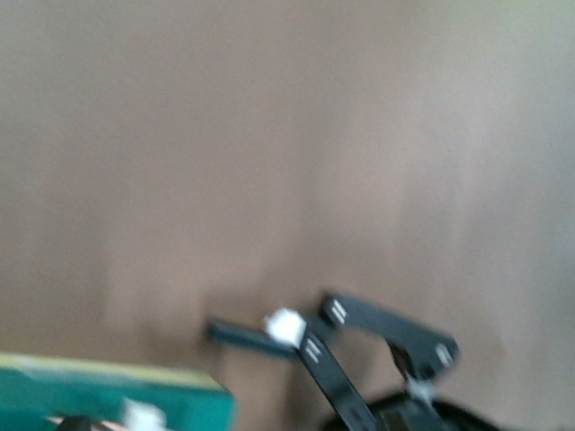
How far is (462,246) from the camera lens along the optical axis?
0.997ft

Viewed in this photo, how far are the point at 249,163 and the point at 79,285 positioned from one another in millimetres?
90

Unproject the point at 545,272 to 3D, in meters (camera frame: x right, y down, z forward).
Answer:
(0.187, 0.042, 0.355)

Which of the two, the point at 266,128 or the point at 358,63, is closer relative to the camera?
the point at 266,128

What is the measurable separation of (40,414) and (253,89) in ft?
0.504

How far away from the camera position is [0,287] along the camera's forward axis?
0.554 ft

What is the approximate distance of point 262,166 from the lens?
225 mm

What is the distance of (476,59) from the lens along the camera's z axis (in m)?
0.300

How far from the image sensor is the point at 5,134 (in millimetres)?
168

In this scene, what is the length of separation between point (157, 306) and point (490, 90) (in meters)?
0.240

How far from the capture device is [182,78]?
0.664ft

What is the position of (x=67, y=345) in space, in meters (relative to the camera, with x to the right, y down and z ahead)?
(-0.086, 0.050, 0.182)

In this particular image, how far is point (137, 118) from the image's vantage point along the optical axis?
19.3 centimetres

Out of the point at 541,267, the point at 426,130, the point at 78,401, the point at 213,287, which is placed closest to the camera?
the point at 78,401

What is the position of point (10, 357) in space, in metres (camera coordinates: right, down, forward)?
(-0.101, 0.052, 0.168)

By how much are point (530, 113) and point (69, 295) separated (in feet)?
1.001

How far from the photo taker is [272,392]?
23.4 centimetres

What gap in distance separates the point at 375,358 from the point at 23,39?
0.740 ft

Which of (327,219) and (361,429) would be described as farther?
(327,219)

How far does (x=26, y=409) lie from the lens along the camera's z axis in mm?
135

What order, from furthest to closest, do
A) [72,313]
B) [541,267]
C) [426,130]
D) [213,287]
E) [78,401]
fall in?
1. [541,267]
2. [426,130]
3. [213,287]
4. [72,313]
5. [78,401]

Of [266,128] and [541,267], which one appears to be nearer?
[266,128]

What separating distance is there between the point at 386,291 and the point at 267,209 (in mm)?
90
